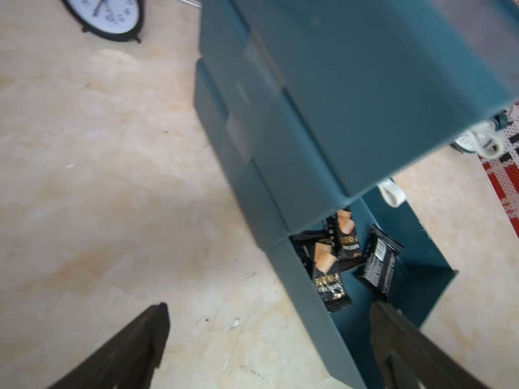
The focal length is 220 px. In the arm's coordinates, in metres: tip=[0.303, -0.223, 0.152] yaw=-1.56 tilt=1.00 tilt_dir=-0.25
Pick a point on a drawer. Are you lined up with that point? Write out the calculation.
Drawer: at (269, 230)
Where the gripper would land if lowered vertically: (214, 314)
Offset right in the picture ≈ 0.039 m
Offset up in the picture ≈ 0.068 m
Picture right, in the arm's axes = (cos(yaw), sin(yaw)) = (cos(-1.56), sin(-1.56)) = (0.011, -1.000)
Picture up, in the arm's axes = (-sin(yaw), cos(yaw)) = (1.000, 0.011)
Move = offset right * picture right + offset up * picture up = 0.039 * (0.011, -1.000) + 0.068 * (1.000, 0.011) = (0.068, -0.038) m
Target = tip + move = (0.303, -0.223) + (0.068, -0.038) = (0.371, -0.261) m
Distance to move = sqrt(0.068^2 + (-0.038)^2) = 0.078 m
Lined up (within 0.02 m)? 0.078 >= 0.02, so no
